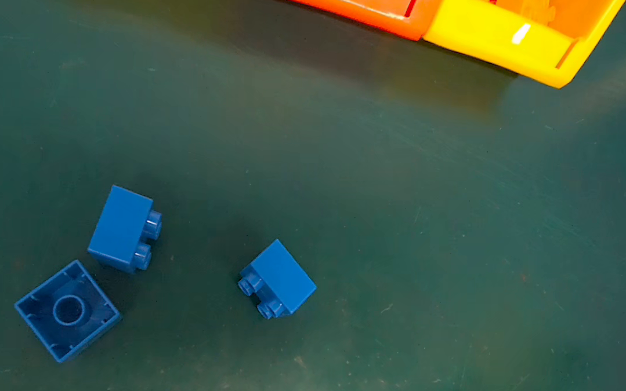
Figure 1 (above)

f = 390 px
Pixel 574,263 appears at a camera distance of 12.1 inches.
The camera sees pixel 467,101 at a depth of 12.3 inches.
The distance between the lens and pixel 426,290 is 10.0 inches.
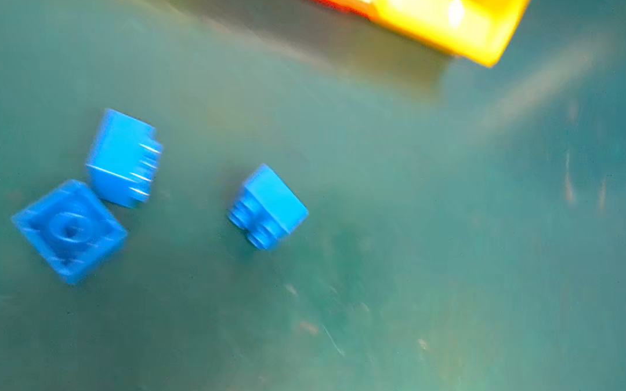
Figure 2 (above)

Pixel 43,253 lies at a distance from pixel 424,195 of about 9.9 inches.
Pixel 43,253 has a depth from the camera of 6.2 inches.
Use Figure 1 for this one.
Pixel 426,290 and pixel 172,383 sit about 6.4 inches from each other.
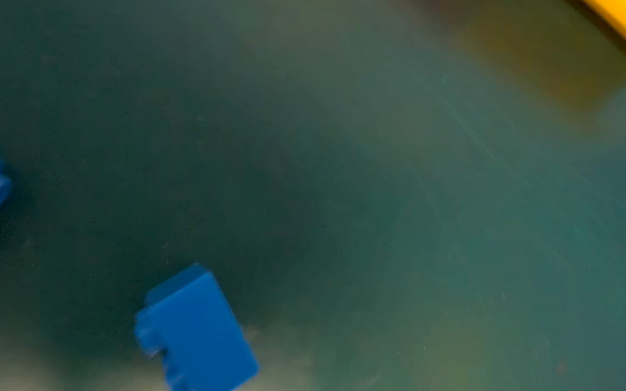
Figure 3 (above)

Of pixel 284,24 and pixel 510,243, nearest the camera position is pixel 284,24.
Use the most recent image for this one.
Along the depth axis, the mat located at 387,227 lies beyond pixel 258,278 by 0.9 inches.
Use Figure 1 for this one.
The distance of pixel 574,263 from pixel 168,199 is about 11.5 inches.
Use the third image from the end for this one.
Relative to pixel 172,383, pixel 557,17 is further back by 5.2 inches.
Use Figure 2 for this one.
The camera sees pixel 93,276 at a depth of 7.2 inches.
